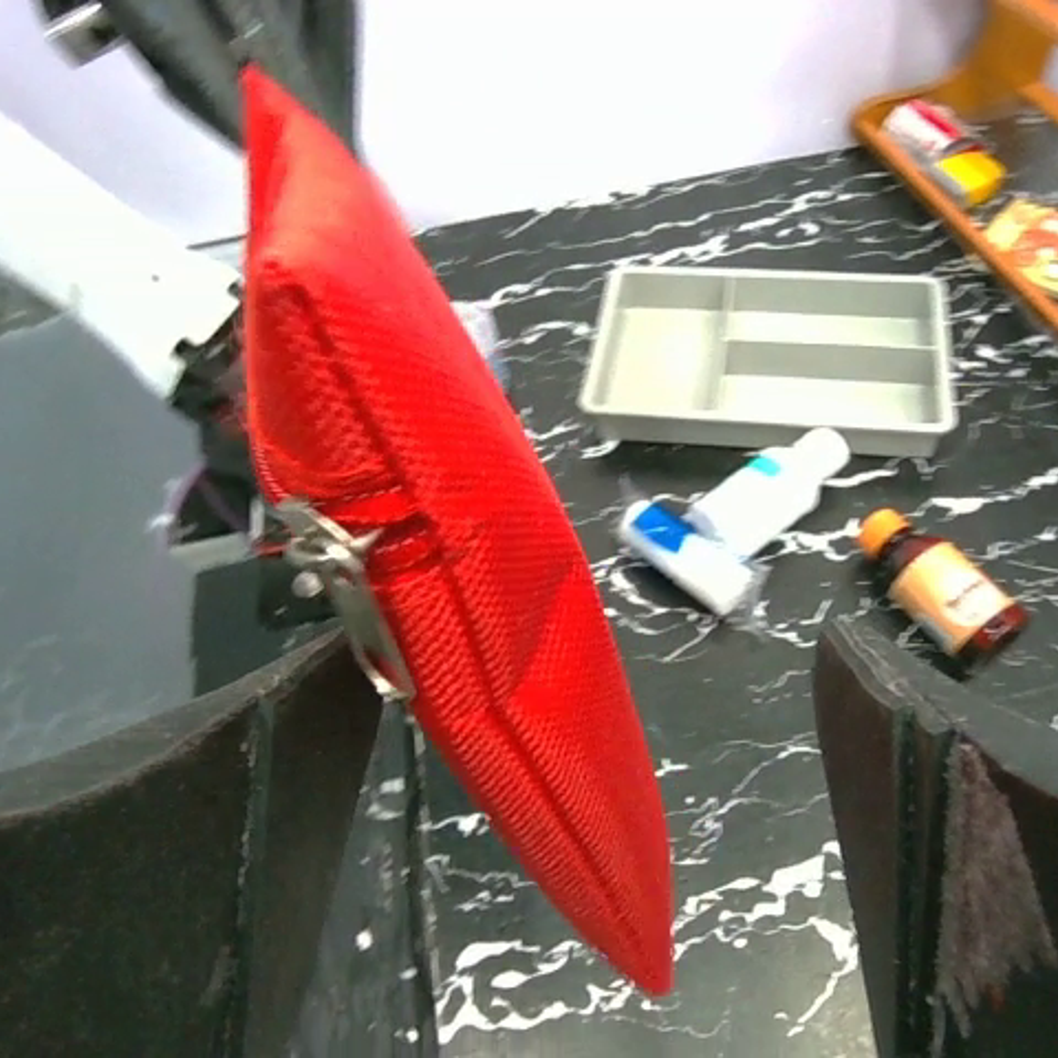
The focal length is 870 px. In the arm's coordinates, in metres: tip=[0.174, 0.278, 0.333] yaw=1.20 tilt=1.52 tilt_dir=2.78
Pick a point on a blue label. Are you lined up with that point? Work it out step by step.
Blue label: at (660, 527)
Spot straight below the gripper: (670, 972)
Error right in the image ≈ 0.002 m
Error up in the image ≈ 0.229 m
Image right, in the arm's axes = (cos(yaw), sin(yaw)) = (cos(1.20), sin(1.20)) = (0.362, 0.932)
Image up, in the arm's axes = (-sin(yaw), cos(yaw)) = (-0.932, 0.362)
Move = error right × image right + error up × image up = 0.002 × (0.362, 0.932) + 0.229 × (-0.932, 0.362) = (-0.213, 0.085) m
New position = tip + move = (0.174, 0.278) + (-0.213, 0.085) = (-0.039, 0.363) m
Distance to move = √((-0.213)² + 0.085²) = 0.229 m
Lined up (within 0.02 m)? 0.229 ≥ 0.02, so no
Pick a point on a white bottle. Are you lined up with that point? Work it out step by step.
White bottle: at (772, 490)
Spot straight below the gripper: (670, 972)
Error right in the image ≈ 0.068 m
Error up in the image ≈ 0.244 m
Image right, in the arm's axes = (cos(yaw), sin(yaw)) = (cos(1.20), sin(1.20)) = (0.362, 0.932)
Image up, in the arm's axes = (-sin(yaw), cos(yaw)) = (-0.932, 0.362)
Move = error right × image right + error up × image up = 0.068 × (0.362, 0.932) + 0.244 × (-0.932, 0.362) = (-0.203, 0.152) m
New position = tip + move = (0.174, 0.278) + (-0.203, 0.152) = (-0.029, 0.430) m
Distance to move = √((-0.203)² + 0.152²) = 0.254 m
Lined up (within 0.02 m)? 0.254 ≥ 0.02, so no
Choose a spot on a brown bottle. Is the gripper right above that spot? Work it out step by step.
Brown bottle: at (931, 578)
Spot straight below the gripper: (670, 972)
Error right in the image ≈ 0.146 m
Error up in the image ≈ 0.179 m
Image right, in the arm's axes = (cos(yaw), sin(yaw)) = (cos(1.20), sin(1.20)) = (0.362, 0.932)
Image up, in the arm's axes = (-sin(yaw), cos(yaw)) = (-0.932, 0.362)
Move = error right × image right + error up × image up = 0.146 × (0.362, 0.932) + 0.179 × (-0.932, 0.362) = (-0.114, 0.201) m
New position = tip + move = (0.174, 0.278) + (-0.114, 0.201) = (0.060, 0.479) m
Distance to move = √((-0.114)² + 0.201²) = 0.231 m
Lined up (within 0.02 m)? 0.231 ≥ 0.02, so no
